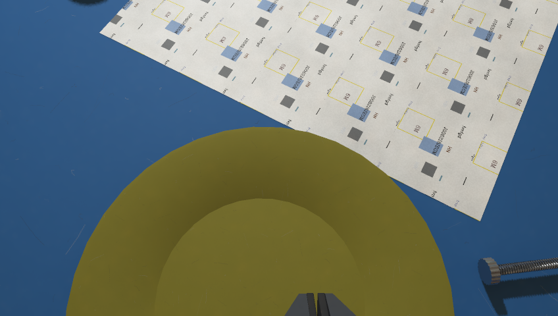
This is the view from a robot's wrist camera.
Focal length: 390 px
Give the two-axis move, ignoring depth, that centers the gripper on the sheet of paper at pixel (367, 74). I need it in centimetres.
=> right by 5.3; up by 5.7
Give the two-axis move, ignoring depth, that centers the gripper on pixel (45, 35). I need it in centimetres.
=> left by 18.9; up by 8.5
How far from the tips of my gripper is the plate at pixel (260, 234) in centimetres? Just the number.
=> 12.0
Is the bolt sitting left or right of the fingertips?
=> right
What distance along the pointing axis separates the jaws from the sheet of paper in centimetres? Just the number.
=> 18.3
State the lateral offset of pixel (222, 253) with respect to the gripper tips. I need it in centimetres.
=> left by 4.3
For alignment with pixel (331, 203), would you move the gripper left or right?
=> right
